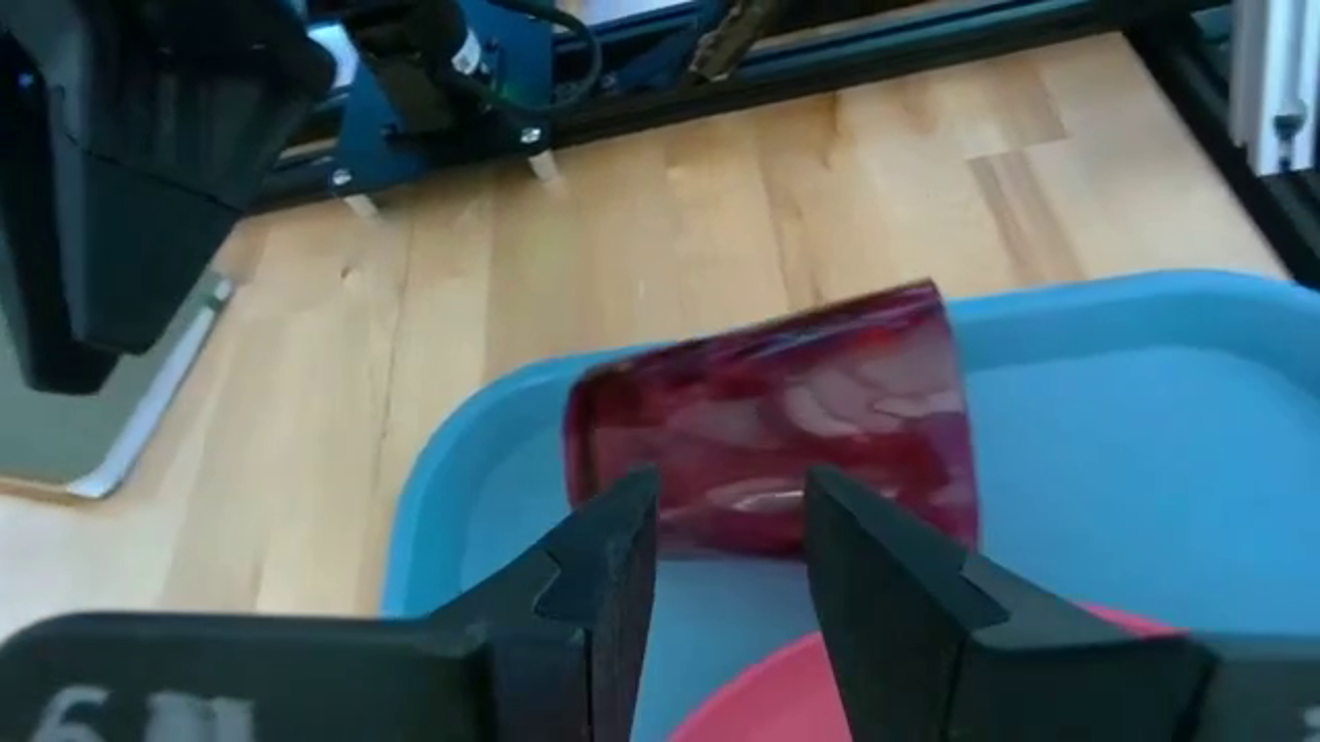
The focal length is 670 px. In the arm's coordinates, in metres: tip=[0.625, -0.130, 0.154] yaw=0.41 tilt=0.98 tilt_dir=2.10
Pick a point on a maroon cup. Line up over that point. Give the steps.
Maroon cup: at (784, 431)
Spot straight below the gripper: (769, 663)
Error right in the image ≈ 0.011 m
Error up in the image ≈ 0.040 m
Image right, in the arm's axes = (cos(yaw), sin(yaw)) = (cos(0.41), sin(0.41)) = (0.917, 0.399)
Image up, in the arm's axes = (-sin(yaw), cos(yaw)) = (-0.399, 0.917)
Move = error right × image right + error up × image up = 0.011 × (0.917, 0.399) + 0.040 × (-0.399, 0.917) = (-0.006, 0.041) m
Goal = tip + move = (0.625, -0.130) + (-0.006, 0.041) = (0.619, -0.089) m
Distance to move = √((-0.006)² + 0.041²) = 0.041 m
Lined up to begin with (within 0.02 m)? 0.041 ≥ 0.02, so no
